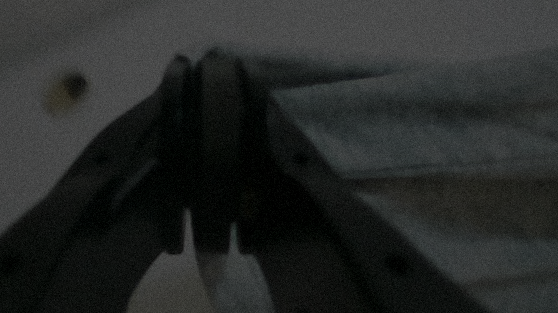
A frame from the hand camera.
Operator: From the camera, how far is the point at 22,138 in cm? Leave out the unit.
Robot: 50.2
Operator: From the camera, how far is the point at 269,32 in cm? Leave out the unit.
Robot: 48.9
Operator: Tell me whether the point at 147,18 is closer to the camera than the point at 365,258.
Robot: no
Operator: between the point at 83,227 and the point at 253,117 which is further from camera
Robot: point at 253,117
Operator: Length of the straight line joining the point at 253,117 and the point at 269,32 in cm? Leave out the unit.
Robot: 41.0
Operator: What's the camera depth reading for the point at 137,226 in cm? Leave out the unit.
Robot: 8.8
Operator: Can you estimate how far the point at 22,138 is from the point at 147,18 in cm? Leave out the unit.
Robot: 21.2
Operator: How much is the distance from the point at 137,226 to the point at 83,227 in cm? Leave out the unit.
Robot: 2.0
